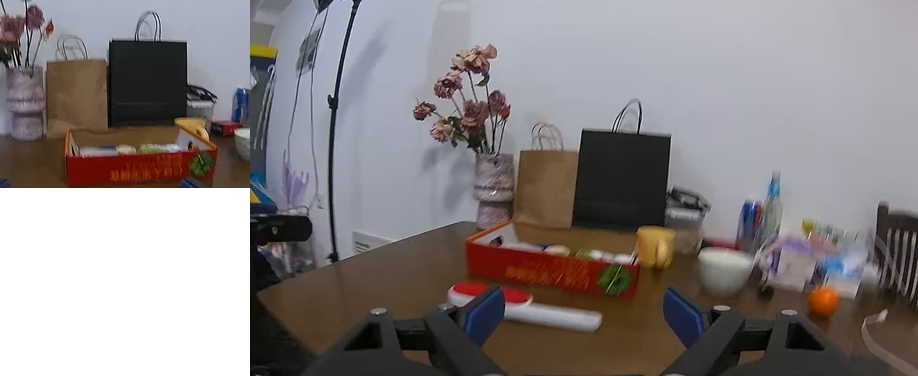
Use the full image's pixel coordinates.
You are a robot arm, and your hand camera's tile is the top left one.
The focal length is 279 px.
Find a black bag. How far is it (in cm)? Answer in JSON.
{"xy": [148, 84], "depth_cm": 88.2}
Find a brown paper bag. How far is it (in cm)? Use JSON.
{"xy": [76, 97], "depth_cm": 92.8}
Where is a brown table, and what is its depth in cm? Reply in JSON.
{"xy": [31, 162], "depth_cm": 69.7}
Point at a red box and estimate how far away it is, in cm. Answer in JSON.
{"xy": [140, 168], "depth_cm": 55.4}
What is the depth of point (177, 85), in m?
0.881
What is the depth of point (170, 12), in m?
0.947
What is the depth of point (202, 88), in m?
0.967
